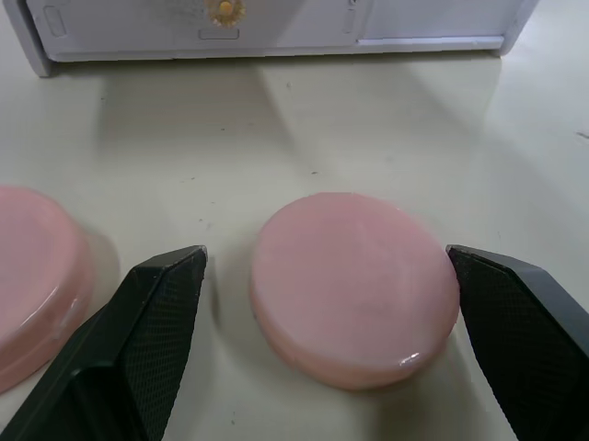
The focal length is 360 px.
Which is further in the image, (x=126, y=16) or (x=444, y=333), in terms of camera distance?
(x=126, y=16)

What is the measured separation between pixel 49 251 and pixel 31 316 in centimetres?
1.7

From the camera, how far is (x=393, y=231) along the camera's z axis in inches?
3.78

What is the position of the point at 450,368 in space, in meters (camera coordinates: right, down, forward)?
(0.040, 0.039, 0.092)

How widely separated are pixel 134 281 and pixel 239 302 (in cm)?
3.3

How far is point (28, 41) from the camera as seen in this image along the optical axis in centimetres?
15.1

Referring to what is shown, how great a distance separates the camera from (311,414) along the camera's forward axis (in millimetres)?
81

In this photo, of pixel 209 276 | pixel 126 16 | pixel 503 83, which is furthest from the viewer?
pixel 503 83

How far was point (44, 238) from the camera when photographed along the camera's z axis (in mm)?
90

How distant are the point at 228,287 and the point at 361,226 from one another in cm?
4.0

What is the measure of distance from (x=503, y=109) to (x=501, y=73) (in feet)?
0.15

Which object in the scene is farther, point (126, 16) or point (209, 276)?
point (126, 16)

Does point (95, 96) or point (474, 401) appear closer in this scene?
point (474, 401)

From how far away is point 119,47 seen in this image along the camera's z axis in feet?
0.53

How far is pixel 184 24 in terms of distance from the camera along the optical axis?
0.532ft

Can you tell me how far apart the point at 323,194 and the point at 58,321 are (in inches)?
2.85

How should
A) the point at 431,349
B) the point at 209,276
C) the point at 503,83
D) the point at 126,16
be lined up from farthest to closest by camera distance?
the point at 503,83 > the point at 126,16 > the point at 209,276 > the point at 431,349

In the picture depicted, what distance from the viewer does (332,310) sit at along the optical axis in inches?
3.20

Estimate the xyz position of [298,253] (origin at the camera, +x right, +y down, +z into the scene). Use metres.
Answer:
(0.001, 0.009, 0.090)

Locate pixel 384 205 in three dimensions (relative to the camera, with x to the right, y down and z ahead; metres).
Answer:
(0.025, -0.003, 0.102)

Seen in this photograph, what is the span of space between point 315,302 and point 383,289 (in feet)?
0.05

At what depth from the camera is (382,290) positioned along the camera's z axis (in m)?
0.08

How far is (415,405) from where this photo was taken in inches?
3.37
